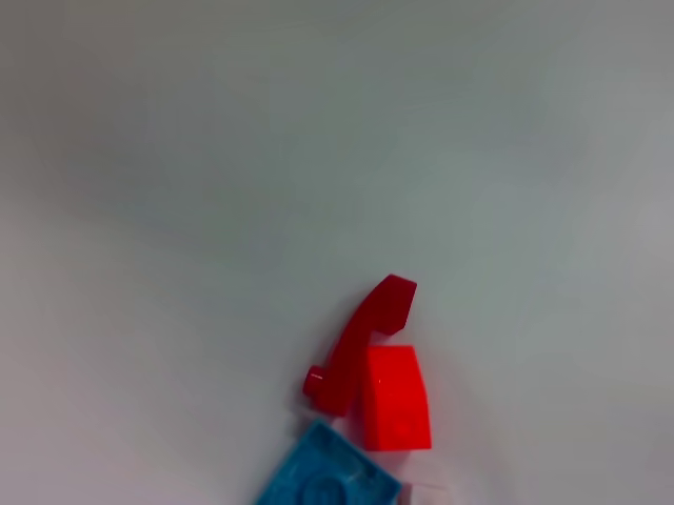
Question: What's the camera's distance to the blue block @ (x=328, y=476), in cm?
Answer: The camera is 18.9 cm from the blue block @ (x=328, y=476).

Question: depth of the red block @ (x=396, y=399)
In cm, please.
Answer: The depth is 19.0 cm.

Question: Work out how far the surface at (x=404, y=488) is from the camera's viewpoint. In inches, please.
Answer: 7.7 in, roughly.

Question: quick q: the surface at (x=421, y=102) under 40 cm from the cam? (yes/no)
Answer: yes

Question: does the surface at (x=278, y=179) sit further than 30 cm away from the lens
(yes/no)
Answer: no

